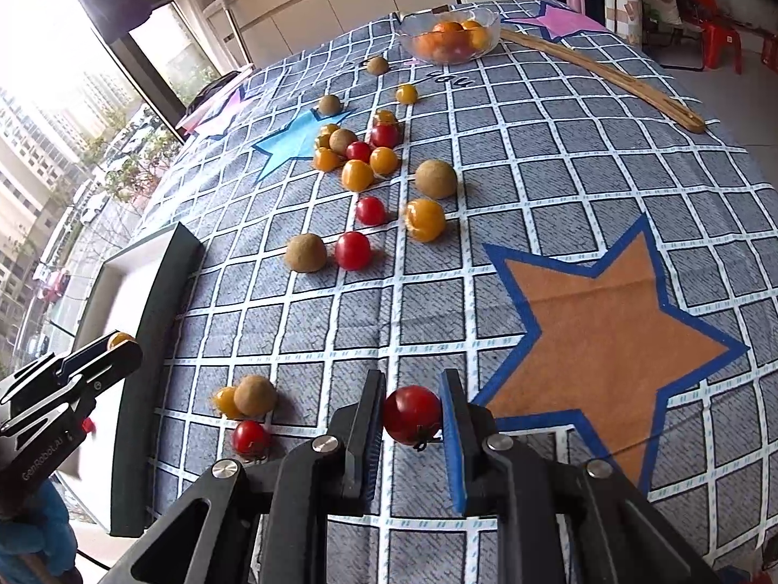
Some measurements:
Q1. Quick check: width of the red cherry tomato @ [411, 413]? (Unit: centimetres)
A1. My estimate is 2.0 centimetres.

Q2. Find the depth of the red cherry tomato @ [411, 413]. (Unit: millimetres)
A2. Somewhere near 98 millimetres.

